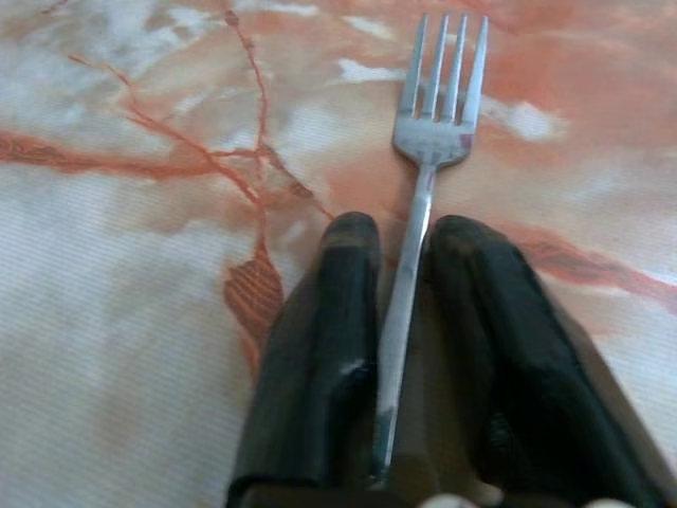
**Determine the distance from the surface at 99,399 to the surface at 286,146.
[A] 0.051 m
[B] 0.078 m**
[B]

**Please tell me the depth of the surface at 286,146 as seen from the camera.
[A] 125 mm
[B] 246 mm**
[A]

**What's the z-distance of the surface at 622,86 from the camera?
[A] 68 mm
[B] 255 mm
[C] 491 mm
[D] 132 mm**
[D]

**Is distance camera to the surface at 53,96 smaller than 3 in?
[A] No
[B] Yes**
[A]

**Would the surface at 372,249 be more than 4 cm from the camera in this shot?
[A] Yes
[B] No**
[A]

